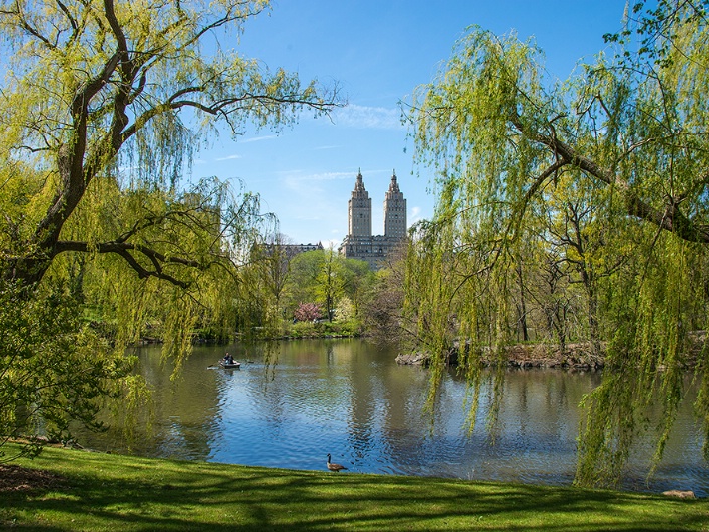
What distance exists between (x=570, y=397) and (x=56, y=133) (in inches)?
717

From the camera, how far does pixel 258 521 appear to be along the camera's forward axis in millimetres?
5786

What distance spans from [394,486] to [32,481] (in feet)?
14.4

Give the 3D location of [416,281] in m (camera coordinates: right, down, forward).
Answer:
(0.98, 0.24, 9.01)

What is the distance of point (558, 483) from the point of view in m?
11.1

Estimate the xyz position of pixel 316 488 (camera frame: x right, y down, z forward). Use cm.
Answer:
(-50, 291, 750)

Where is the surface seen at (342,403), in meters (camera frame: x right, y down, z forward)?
(-0.43, 4.78, 19.83)

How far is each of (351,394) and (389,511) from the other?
15398 millimetres

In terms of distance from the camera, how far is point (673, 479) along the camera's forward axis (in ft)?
37.1

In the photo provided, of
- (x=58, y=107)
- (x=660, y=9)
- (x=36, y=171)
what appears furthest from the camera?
(x=36, y=171)

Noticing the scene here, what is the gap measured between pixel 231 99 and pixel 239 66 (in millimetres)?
620

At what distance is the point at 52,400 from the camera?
612cm

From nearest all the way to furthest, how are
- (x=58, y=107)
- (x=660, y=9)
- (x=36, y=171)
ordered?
(x=660, y=9) → (x=58, y=107) → (x=36, y=171)

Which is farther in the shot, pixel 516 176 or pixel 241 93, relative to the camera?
pixel 241 93

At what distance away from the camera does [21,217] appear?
793 cm

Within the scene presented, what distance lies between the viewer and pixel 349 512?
6.25 m

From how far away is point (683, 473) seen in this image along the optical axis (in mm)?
11628

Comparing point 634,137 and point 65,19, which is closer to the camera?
point 634,137

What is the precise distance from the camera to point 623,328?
7.15 m

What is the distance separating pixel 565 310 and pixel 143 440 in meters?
18.4

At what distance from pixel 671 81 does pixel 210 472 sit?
859 centimetres

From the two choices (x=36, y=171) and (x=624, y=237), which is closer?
(x=624, y=237)

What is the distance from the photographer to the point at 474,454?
13.3 m
